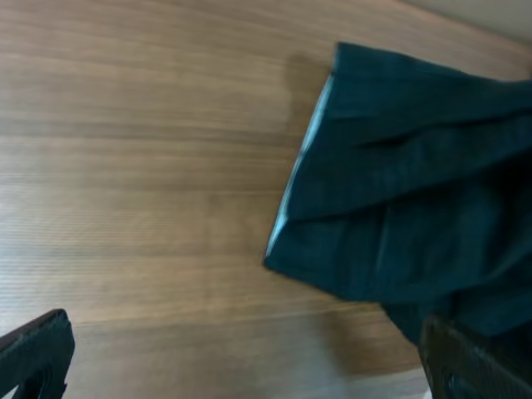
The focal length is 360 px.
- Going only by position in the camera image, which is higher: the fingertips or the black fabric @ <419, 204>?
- the black fabric @ <419, 204>
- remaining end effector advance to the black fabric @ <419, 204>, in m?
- 0.207 metres
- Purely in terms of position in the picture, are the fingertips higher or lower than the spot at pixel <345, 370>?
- higher
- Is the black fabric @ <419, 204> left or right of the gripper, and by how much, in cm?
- 14.8 centimetres right
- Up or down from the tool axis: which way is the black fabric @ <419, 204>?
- down
